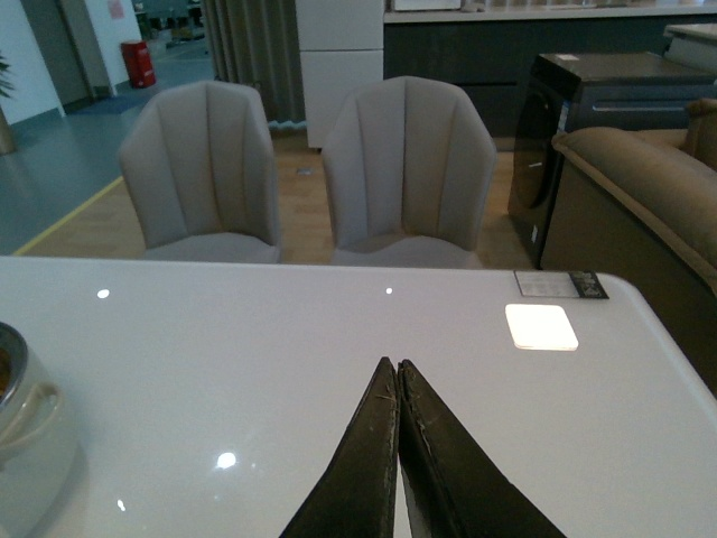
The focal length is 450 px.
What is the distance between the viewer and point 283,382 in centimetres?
57.8

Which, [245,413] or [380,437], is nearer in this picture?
[380,437]

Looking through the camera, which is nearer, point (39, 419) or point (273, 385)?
point (39, 419)

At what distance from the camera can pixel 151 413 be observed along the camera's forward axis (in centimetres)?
53.4

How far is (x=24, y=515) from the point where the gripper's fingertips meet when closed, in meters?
0.457

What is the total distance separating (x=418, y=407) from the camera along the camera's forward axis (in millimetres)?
82

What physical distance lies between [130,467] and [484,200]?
96.9cm

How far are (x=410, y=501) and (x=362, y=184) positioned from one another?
3.809ft

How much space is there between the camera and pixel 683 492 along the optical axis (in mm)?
451

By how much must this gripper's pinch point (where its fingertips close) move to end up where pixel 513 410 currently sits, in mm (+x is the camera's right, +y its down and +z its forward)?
(180, 143, 439)

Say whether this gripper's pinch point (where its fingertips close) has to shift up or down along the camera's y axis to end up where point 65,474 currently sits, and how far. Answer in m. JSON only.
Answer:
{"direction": "down", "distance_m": 0.173}

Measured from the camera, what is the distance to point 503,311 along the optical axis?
698mm

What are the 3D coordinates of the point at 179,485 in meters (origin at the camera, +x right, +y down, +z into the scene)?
(-0.183, 0.216, 0.452)

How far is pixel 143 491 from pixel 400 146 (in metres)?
0.978

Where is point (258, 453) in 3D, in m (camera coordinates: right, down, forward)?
(-0.110, 0.196, 0.486)

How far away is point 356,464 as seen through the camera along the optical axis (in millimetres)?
69

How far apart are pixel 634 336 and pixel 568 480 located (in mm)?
289

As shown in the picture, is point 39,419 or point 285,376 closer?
point 39,419

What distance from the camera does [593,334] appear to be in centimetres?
65.2

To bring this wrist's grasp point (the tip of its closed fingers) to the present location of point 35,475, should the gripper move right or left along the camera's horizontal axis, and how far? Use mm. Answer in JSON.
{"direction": "left", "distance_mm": 290}

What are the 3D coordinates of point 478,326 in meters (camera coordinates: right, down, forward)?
(0.180, 0.078, 0.668)

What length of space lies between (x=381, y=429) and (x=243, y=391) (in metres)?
0.526

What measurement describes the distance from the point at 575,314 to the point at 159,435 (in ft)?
1.982

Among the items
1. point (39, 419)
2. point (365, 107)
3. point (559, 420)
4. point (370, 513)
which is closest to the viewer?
point (370, 513)

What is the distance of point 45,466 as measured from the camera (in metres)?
0.395

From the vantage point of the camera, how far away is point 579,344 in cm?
63.4

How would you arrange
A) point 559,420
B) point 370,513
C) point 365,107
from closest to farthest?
1. point 370,513
2. point 559,420
3. point 365,107
